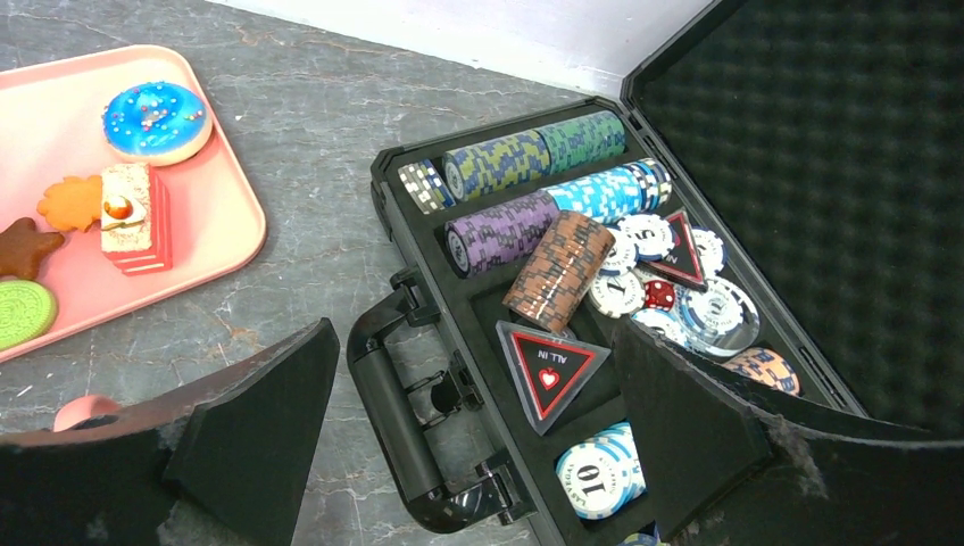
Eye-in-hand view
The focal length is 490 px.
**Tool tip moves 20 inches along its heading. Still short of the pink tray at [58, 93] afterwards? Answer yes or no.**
no

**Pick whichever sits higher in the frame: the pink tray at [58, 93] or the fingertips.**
The pink tray at [58, 93] is higher in the frame.

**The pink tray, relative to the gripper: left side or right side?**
Relative to the gripper, the pink tray is on the left.

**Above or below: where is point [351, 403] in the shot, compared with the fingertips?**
In the shot, point [351, 403] is below the fingertips.

